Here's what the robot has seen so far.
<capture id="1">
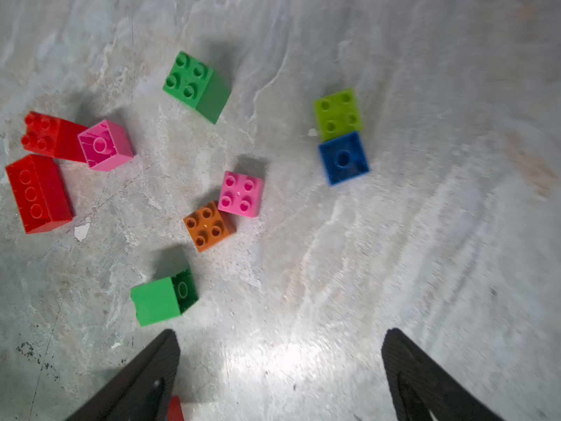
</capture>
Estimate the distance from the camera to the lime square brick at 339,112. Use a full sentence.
The camera is 0.188 m from the lime square brick at 339,112.
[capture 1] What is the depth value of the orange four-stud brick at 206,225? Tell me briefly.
It's about 0.203 m away.
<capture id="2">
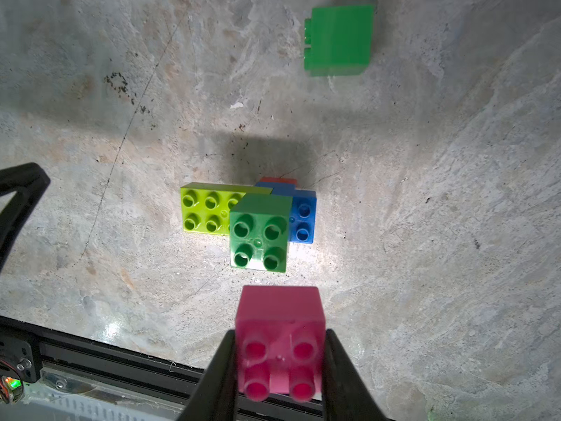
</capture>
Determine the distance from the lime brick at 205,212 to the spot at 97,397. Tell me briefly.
approx 0.333 m
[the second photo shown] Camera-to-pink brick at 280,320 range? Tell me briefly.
Looks like 0.081 m.
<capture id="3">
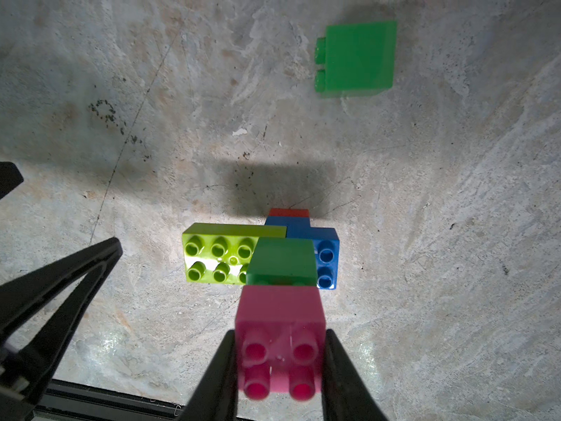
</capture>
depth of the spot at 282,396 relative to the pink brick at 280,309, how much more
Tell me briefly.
0.164 m, approximately.
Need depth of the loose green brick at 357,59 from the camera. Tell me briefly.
It's roughly 0.140 m from the lens.
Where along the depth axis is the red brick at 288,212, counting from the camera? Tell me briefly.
Roughly 0.190 m from the viewpoint.
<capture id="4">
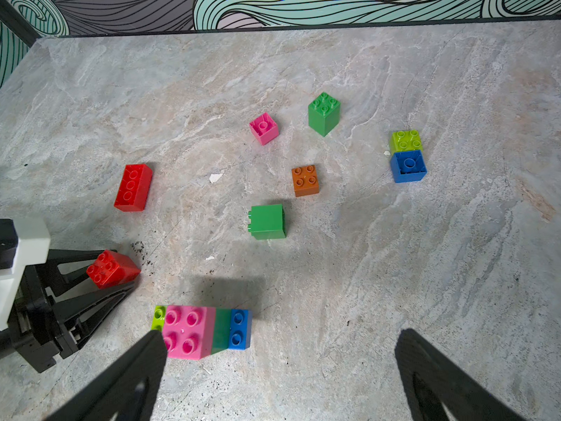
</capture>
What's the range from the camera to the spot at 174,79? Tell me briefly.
0.447 m from the camera.
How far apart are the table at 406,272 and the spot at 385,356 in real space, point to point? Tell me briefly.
Straight line: 0.087 m.
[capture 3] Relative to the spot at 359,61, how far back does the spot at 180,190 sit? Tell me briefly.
The gap is 0.055 m.
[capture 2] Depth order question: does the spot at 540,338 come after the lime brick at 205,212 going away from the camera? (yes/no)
yes
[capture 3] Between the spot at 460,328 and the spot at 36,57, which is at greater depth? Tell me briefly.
The spot at 460,328 lies farther out.
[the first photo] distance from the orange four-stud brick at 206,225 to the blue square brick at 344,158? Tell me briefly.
It comes to 0.125 m.
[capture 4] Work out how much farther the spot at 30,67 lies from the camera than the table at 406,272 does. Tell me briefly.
Something like 0.237 m.
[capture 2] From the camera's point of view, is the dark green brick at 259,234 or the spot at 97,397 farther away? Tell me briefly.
The farther one is the spot at 97,397.
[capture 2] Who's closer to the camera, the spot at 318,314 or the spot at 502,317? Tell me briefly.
It's the spot at 318,314.
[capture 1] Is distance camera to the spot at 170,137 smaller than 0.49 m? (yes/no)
yes
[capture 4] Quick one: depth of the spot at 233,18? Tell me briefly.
That's 0.493 m.
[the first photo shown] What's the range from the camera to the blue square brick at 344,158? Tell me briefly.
Around 0.189 m.
